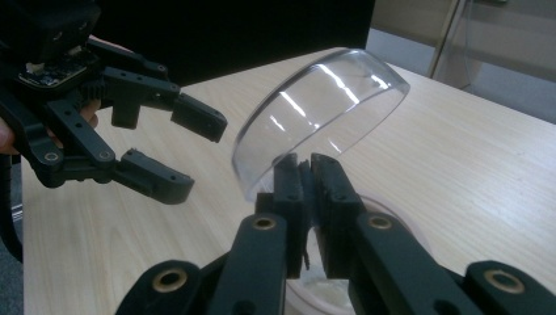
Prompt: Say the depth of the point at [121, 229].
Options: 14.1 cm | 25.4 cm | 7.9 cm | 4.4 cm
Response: 25.4 cm

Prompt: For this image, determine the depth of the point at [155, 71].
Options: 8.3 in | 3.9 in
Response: 8.3 in

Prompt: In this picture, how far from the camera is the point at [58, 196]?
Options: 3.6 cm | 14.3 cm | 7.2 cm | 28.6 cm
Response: 28.6 cm

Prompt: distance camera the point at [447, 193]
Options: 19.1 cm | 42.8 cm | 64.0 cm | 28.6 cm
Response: 28.6 cm

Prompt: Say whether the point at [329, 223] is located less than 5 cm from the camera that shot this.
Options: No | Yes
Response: No

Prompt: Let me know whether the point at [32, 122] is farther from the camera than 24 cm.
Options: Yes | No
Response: No

